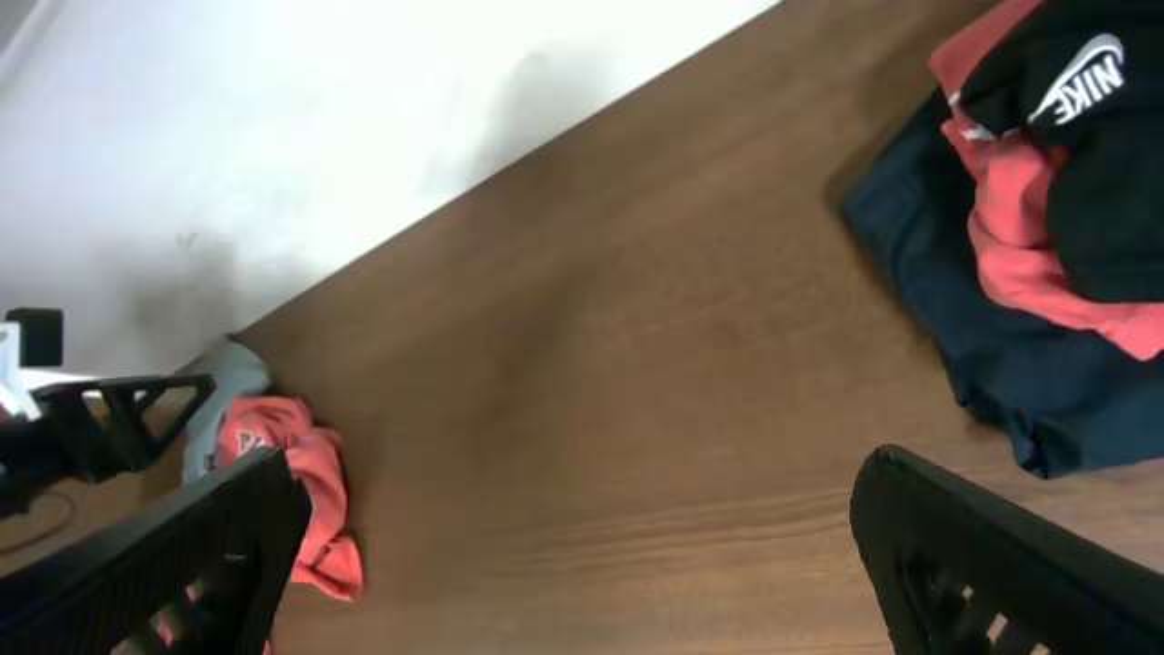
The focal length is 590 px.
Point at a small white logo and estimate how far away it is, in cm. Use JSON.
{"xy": [1088, 80], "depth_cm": 26.2}
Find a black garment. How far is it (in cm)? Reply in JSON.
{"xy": [1044, 381], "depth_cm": 30.5}
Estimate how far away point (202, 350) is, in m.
0.95
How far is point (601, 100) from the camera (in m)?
0.58
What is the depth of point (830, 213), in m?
0.44
